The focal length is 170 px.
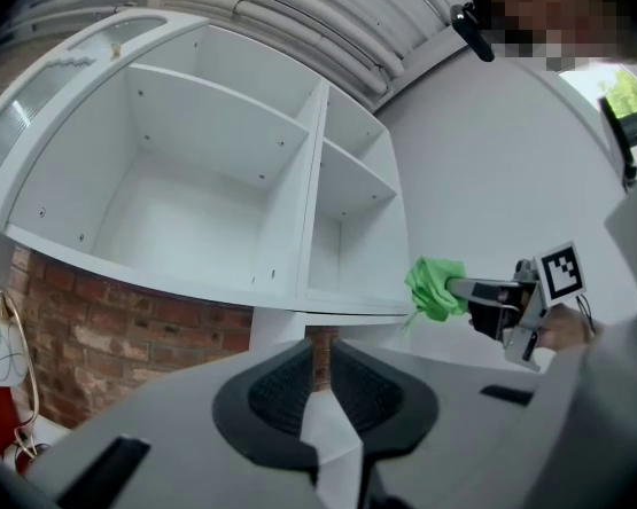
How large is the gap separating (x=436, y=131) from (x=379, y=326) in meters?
1.03

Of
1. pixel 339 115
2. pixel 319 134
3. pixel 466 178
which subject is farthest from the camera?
pixel 466 178

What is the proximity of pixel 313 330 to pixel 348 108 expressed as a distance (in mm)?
757

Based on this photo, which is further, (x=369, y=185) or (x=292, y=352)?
(x=369, y=185)

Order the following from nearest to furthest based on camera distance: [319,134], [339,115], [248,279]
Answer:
[319,134] < [248,279] < [339,115]

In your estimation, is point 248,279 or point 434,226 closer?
point 248,279

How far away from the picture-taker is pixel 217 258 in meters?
0.39

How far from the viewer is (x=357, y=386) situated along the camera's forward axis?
3.13 inches

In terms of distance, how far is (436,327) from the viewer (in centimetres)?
57.3

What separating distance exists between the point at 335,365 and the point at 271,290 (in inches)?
7.30

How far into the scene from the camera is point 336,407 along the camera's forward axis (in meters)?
0.36

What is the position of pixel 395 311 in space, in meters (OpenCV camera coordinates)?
(0.161, 0.119, 0.335)

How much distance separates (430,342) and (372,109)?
1396 mm

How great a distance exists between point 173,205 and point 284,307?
0.39 meters

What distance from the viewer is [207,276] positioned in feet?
1.20

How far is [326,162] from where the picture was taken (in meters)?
0.37

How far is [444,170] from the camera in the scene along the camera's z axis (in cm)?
66.2

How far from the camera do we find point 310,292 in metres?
0.23

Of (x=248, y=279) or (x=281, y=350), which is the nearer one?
(x=281, y=350)

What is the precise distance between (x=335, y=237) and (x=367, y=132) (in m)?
0.42

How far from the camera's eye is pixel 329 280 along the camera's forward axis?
1.839 feet

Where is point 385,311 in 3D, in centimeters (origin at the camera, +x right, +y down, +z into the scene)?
(12.9, 11.1, 31.6)

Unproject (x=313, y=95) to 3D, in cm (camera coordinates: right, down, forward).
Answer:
(-1.4, -45.0, 38.8)
